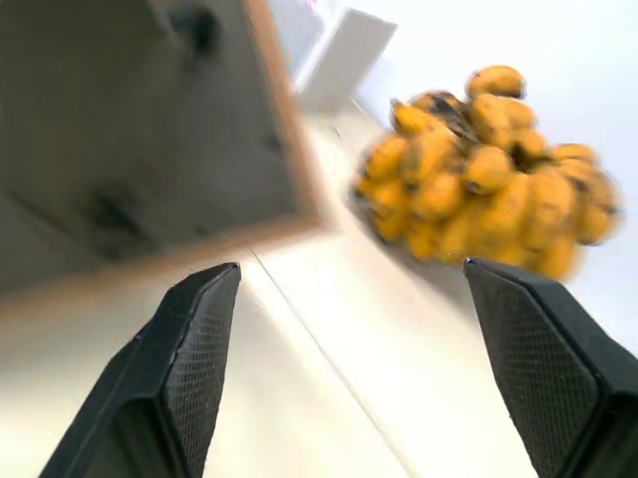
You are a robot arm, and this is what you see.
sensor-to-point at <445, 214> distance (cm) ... 36.0
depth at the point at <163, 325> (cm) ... 6.8
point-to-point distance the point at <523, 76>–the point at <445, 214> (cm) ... 27.9
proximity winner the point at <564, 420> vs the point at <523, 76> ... point at <564, 420>
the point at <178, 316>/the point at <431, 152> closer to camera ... point at <178, 316>
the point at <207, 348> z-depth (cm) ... 7.6
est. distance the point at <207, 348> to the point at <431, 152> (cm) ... 31.3
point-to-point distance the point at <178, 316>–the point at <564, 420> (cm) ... 6.7
